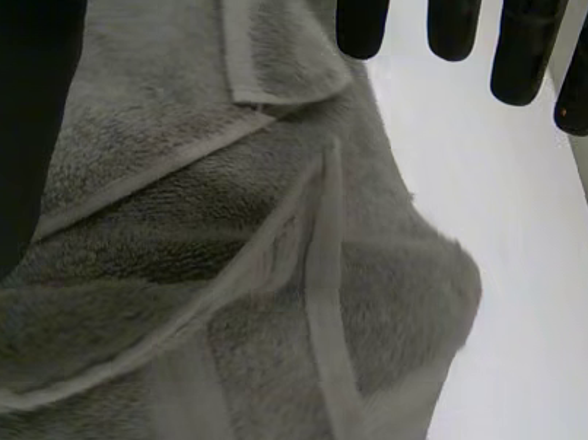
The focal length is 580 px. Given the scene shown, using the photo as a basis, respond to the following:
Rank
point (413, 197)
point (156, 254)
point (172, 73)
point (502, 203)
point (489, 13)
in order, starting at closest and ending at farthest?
point (156, 254), point (172, 73), point (413, 197), point (502, 203), point (489, 13)

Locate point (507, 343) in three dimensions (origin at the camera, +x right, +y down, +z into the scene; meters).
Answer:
(0.163, 0.094, 0.423)

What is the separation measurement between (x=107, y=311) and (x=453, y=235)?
277 millimetres

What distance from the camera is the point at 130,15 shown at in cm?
29.0

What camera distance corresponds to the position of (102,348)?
21.5cm

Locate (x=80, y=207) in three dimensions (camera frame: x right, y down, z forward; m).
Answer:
(-0.084, -0.005, 0.236)

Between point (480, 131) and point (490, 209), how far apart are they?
0.082 meters

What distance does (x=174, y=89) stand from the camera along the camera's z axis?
0.934ft

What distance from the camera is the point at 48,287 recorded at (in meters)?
0.218

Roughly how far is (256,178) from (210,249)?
48 millimetres

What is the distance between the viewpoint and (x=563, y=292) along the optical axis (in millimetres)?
530

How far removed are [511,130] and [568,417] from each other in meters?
0.284

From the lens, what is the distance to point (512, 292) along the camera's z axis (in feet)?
1.504

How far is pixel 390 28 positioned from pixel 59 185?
1.068 feet

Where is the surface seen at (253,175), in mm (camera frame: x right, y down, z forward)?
(-20, -22, 288)

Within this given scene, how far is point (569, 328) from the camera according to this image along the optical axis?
0.510 meters

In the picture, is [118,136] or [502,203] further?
[502,203]

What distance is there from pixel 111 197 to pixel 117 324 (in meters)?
0.055

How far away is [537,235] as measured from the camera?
1.738ft

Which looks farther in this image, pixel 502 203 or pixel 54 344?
pixel 502 203

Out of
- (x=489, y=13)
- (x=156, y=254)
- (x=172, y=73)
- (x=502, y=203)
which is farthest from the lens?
(x=489, y=13)

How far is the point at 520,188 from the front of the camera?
1.770ft
